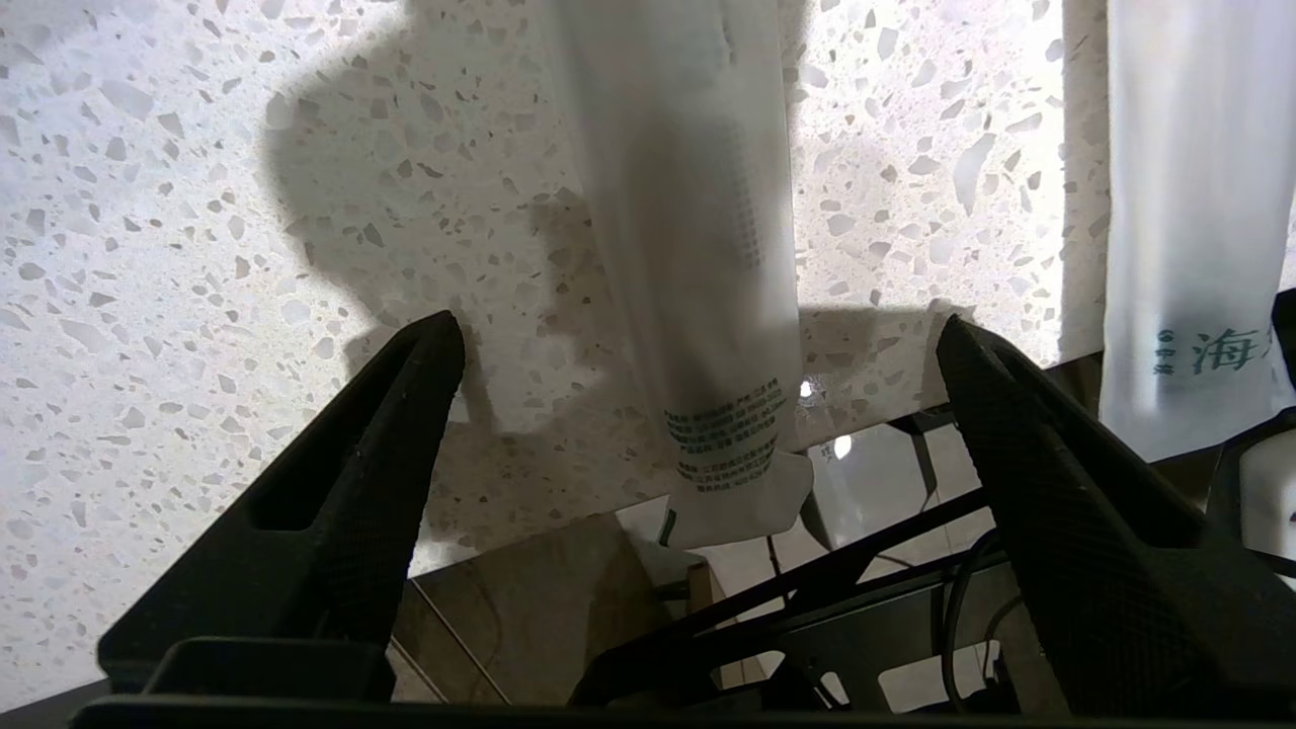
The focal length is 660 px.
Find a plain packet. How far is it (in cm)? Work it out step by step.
Pixel: (687, 254)
Edges: (608, 275), (794, 259)
Span in the image = sqrt((794 - 608)^2 + (275 - 259)^2) = 187 px
Real span: about 3.3 cm
Distance from the camera = focal length * real span / span in the image = 660 * 3.3 / 187 = 11.6 cm
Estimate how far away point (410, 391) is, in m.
0.11
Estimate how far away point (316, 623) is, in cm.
7.7
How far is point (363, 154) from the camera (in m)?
0.12
